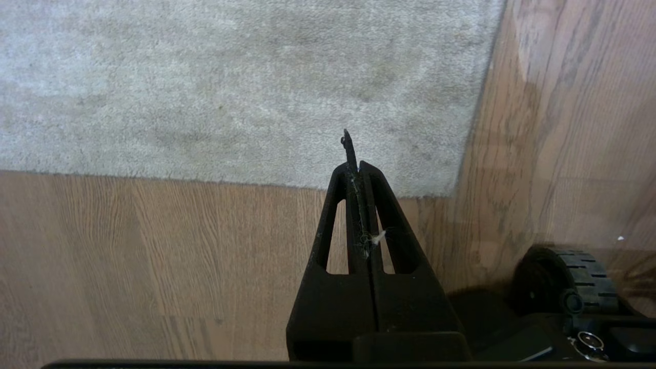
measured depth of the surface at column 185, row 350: 66.5 cm
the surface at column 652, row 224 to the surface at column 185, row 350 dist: 85.1 cm
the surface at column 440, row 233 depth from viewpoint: 52.8 cm
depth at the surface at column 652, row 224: 50.8 cm
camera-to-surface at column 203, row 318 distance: 62.5 cm
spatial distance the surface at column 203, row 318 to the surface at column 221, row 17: 51.8 cm
